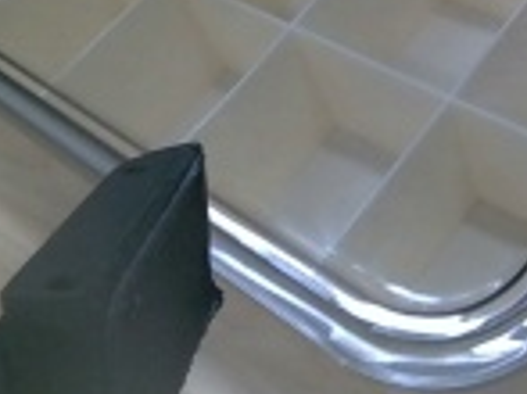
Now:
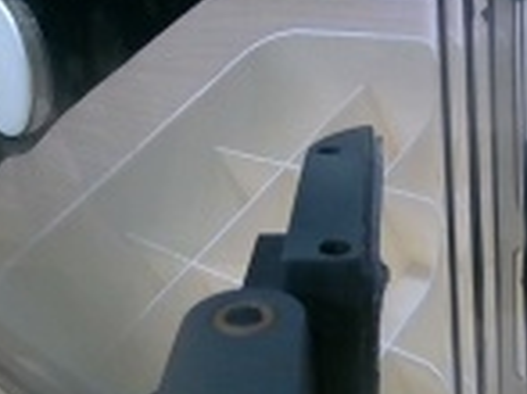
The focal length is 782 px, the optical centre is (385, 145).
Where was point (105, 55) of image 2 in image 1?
out of view
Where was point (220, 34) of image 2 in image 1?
out of view
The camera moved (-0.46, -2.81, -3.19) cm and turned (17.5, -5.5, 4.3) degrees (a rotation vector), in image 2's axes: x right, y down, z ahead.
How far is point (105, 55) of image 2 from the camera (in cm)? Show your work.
Same point in image 1: out of view, so can't triangulate
Estimated depth ≈ 19.4 cm
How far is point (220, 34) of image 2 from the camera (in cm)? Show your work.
Same point in image 1: out of view, so can't triangulate
Estimated depth ≈ 16.9 cm
